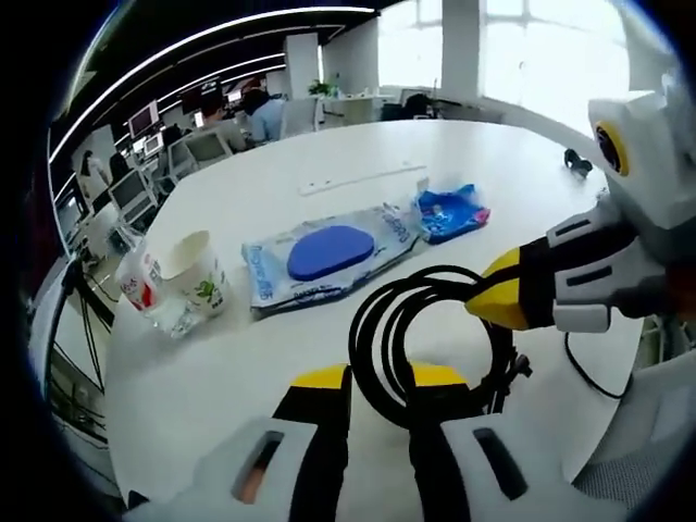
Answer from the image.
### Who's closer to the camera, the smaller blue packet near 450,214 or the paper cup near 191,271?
paper cup

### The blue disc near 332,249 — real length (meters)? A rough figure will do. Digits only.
0.11

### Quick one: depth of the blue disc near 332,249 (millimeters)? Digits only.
279

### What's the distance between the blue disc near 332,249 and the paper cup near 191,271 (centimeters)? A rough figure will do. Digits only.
17

